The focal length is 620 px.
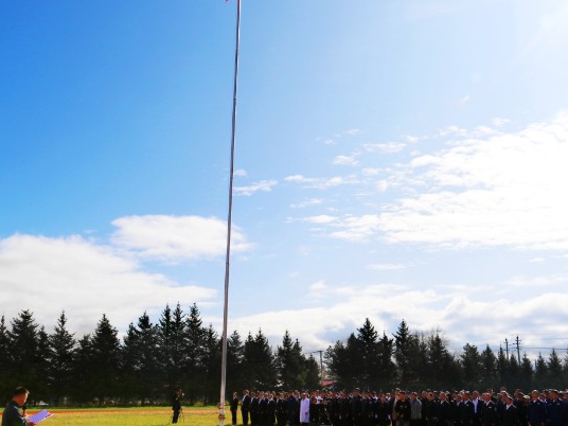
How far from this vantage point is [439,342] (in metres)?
73.8

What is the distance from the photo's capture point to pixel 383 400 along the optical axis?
2339cm

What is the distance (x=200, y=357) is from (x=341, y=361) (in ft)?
55.8

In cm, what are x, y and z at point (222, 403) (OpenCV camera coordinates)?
(-167, 513, 1659)

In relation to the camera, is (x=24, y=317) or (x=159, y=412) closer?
(x=159, y=412)

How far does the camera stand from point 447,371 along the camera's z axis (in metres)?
70.8

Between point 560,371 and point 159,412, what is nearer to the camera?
point 159,412

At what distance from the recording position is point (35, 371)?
6458cm

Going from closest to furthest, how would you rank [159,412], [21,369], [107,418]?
[107,418] → [159,412] → [21,369]

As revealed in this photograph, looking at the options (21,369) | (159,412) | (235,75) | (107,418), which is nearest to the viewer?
(235,75)

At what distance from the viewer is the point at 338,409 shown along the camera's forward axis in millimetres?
25358

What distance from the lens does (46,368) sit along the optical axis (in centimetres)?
6657

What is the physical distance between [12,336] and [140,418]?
33.1 metres

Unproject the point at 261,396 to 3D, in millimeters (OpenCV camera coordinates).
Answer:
(-1109, 8991, 30056)

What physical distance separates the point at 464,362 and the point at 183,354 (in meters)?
33.3

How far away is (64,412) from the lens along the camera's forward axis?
47.3 m

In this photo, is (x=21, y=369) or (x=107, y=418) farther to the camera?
(x=21, y=369)

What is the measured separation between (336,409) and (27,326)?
5123 centimetres

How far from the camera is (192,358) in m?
72.9

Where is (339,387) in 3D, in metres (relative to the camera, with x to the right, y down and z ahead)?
(6.68, 20.93, 73.66)

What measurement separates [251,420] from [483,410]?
14.4 m

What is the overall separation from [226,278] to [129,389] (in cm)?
5459

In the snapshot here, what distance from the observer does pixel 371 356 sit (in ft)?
241
